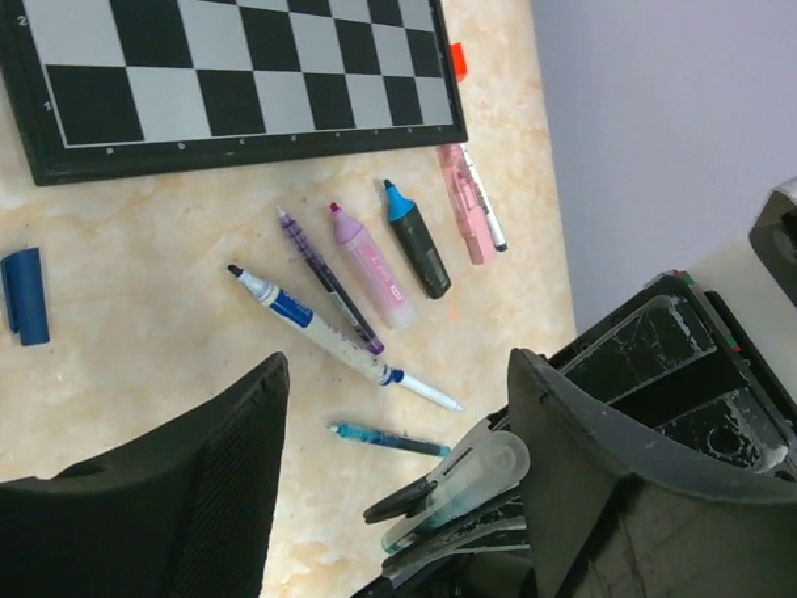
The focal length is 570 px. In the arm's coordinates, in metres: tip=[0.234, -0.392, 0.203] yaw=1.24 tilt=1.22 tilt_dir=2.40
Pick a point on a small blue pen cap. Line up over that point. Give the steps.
Small blue pen cap: pixel (20, 266)
Going straight down, the gripper lands at: (118, 372)
Error right in the image ≈ -0.048 m
Error up in the image ≈ 0.044 m
Image right, in the arm's axes = (cos(yaw), sin(yaw)) = (cos(1.24), sin(1.24)) = (0.325, 0.946)
Image up, in the arm's axes = (-sin(yaw), cos(yaw)) = (-0.946, 0.325)
Move = error right · image right + error up · image up = -0.048 · (0.325, 0.946) + 0.044 · (-0.946, 0.325) = (-0.057, -0.031) m
New position = tip + move = (0.234, -0.392) + (-0.057, -0.031) = (0.177, -0.423) m
Distance to move = √((-0.057)² + (-0.031)²) = 0.065 m
Lined up before moving (within 0.02 m)? 0.065 ≥ 0.02, so no
